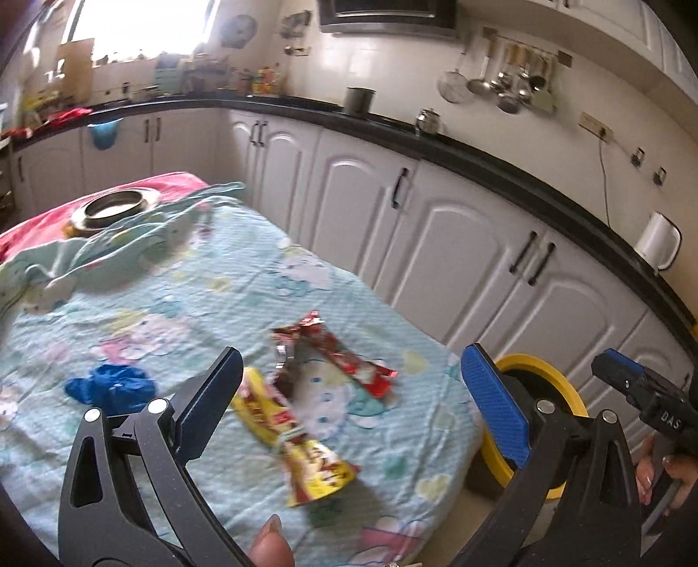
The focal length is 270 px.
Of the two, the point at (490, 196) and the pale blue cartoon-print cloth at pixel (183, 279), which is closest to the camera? The pale blue cartoon-print cloth at pixel (183, 279).
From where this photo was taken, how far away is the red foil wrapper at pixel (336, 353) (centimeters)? 25.3 cm.
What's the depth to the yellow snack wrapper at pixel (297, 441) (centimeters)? 16.3 cm.
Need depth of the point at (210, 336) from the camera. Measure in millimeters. 234 mm.
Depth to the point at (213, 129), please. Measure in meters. 1.244 m.
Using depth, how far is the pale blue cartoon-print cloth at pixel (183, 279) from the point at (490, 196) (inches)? 26.9 in.
